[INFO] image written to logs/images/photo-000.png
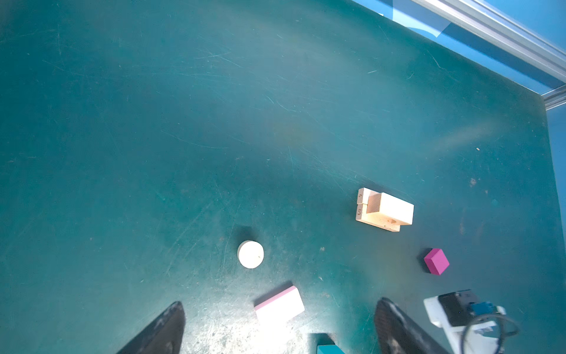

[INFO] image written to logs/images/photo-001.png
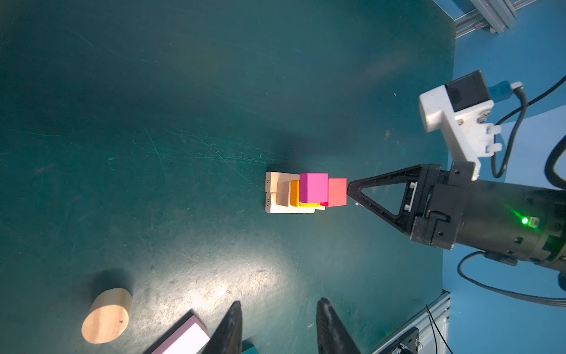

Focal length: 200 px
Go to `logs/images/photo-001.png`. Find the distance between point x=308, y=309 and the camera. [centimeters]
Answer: 31.8
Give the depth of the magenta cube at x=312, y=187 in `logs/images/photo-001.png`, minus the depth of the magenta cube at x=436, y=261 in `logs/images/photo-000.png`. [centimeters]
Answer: -12.4
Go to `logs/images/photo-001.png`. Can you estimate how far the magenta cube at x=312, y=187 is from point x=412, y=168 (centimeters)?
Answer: 9.2
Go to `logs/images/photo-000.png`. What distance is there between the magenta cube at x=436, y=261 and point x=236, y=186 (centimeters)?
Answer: 35.0
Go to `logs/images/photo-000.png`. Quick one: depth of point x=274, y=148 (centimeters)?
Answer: 29.7
